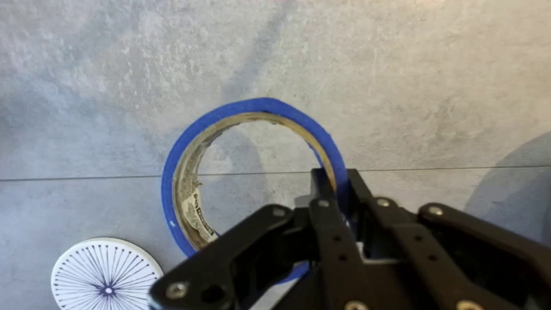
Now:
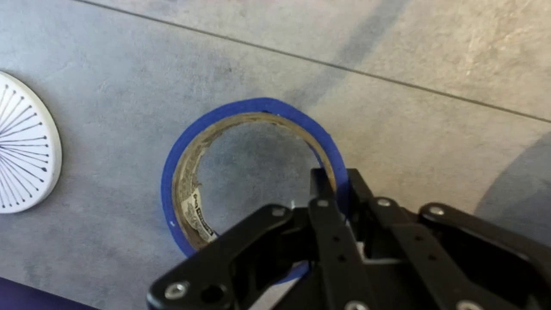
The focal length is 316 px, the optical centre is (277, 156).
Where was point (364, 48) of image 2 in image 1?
[359, 155]
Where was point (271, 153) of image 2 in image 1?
hidden
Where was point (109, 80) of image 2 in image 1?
hidden
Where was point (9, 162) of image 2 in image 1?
[125, 297]
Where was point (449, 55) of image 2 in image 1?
[414, 146]
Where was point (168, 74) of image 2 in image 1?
[229, 205]
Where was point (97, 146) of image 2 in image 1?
hidden
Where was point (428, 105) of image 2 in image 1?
[409, 177]
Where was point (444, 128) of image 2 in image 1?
[423, 188]
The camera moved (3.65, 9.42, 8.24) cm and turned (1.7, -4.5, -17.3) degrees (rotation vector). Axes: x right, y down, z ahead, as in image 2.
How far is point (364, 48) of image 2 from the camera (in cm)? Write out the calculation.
Same point in image 1: (359, 155)
Lens distortion: small
Without the rotation = (359, 155) rotated by (-1.7, 4.5, 17.3) degrees = (381, 193)
Parallax in y = 193 − 48 = 145 px
Pixels from centre = 193 − 156 = 37 px
Depth = (focal length × move down − pixels from centre × move ahead) / parallax = (316 × 9.42 − 37 × 8.24) / 145 = (2976.72 − 304.88) / 145 = 2671.84 / 145 = 18.4 cm
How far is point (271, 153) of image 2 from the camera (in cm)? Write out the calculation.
Same point in image 1: hidden, so can't triangulate
Depth ≈ 20.7 cm
